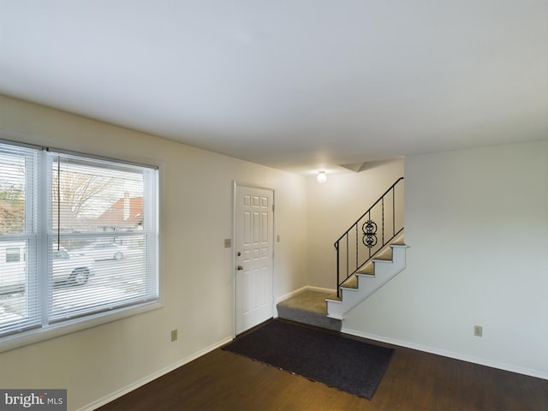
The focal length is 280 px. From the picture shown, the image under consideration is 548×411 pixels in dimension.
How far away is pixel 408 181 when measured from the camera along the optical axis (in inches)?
146

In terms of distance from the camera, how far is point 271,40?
133 cm

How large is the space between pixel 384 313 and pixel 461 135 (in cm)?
238

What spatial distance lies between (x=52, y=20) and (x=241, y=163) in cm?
287

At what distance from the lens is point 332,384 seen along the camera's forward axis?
2.81 m

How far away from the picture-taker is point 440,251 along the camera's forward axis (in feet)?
11.4

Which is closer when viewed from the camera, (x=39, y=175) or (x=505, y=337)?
(x=39, y=175)

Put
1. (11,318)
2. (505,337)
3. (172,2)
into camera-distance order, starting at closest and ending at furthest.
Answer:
1. (172,2)
2. (11,318)
3. (505,337)

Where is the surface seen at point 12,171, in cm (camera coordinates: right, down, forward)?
(-186, -24, 201)

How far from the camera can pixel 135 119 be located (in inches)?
94.7

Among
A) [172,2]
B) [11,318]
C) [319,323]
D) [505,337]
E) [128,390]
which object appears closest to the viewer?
[172,2]

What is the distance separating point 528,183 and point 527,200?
18cm

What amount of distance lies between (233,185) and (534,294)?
3.63m

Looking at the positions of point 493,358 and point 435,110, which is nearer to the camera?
point 435,110

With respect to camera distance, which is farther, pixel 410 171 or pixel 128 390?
pixel 410 171

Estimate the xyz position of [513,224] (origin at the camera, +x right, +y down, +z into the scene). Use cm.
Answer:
(262, 21, 311)

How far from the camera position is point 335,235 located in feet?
17.8

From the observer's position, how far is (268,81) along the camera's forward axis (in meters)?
1.72

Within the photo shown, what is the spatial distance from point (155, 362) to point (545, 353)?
4001mm

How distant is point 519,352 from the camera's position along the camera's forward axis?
304cm

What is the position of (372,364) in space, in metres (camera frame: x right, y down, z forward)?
(1.10, 1.78, 3.17)

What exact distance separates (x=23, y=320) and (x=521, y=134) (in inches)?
179

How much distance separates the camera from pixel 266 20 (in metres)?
1.20
